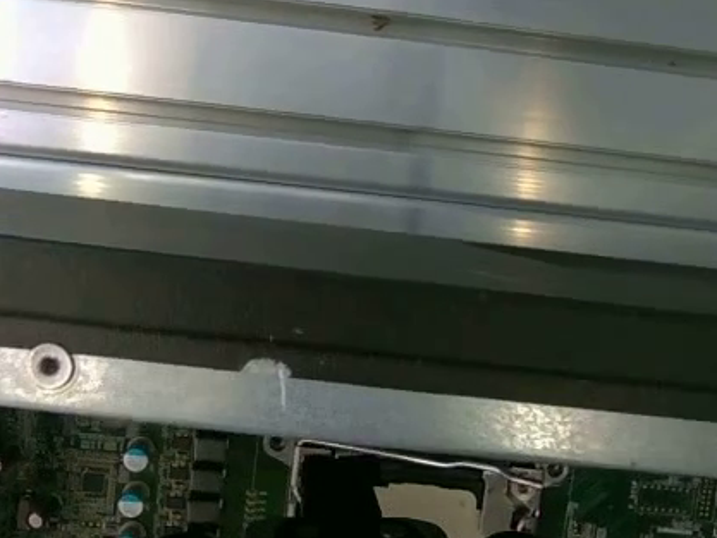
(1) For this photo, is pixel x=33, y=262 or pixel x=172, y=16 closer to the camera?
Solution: pixel x=33, y=262
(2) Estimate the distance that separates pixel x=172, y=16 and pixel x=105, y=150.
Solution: 0.055m
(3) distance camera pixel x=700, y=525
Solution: 0.255m
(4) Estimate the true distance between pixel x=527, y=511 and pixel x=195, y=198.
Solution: 0.159m
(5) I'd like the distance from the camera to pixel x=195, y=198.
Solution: 0.250m
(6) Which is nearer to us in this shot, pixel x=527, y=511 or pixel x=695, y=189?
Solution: pixel x=527, y=511
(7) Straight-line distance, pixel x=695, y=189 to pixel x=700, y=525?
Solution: 0.123m
